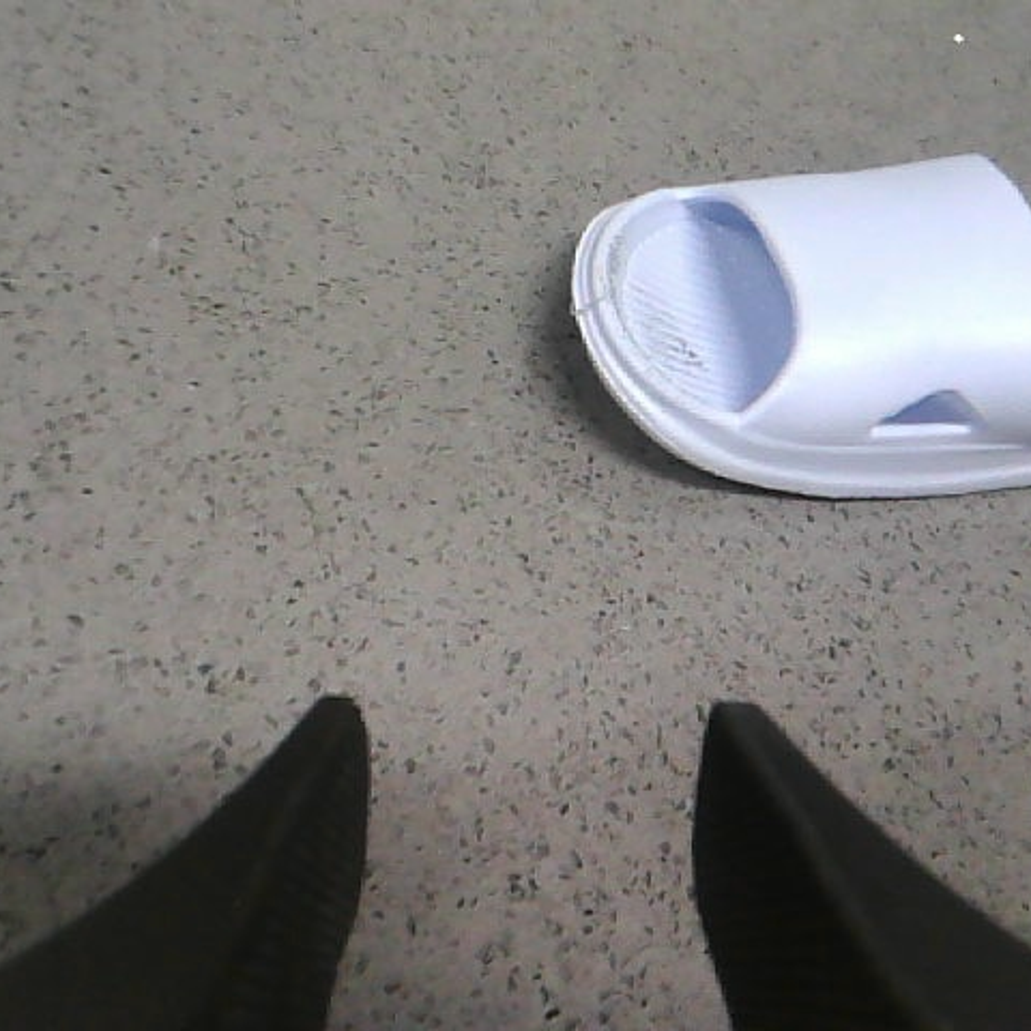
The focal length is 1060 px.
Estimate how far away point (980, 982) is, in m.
0.07
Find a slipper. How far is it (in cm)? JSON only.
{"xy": [881, 331], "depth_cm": 25.5}
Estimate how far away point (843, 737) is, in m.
0.25
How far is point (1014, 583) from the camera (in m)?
0.29
